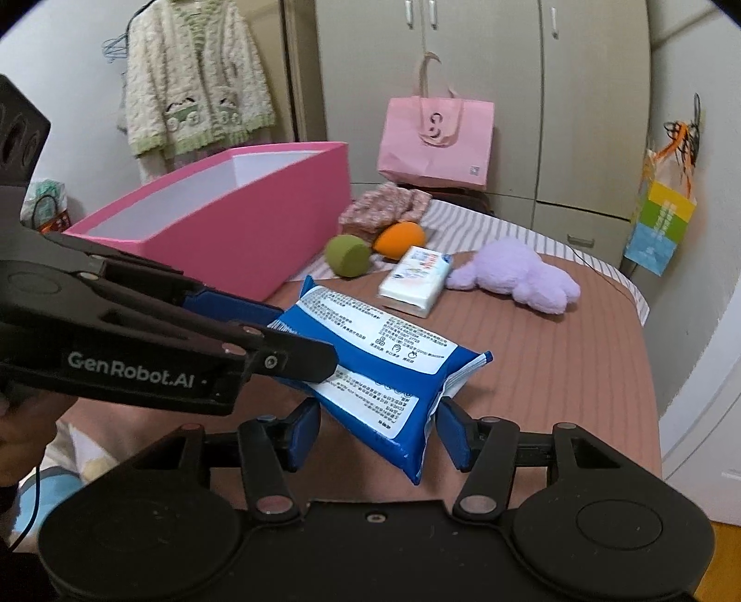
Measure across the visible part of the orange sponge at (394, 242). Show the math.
True size: about 5.2 cm
Endpoints: (377, 252), (421, 228)
Apparent size = sqrt((421 - 377)^2 + (252 - 228)^2) = 50 px
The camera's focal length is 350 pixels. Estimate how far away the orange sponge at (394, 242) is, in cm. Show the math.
Depth = focal length * true size / apparent size = 350 * 5.2 / 50 = 36.4 cm
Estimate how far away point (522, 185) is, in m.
0.94
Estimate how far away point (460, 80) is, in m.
0.80
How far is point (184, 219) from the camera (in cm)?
20.1
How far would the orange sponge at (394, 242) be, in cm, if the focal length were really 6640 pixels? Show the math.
Depth = focal length * true size / apparent size = 6640 * 5.2 / 50 = 690.6 cm
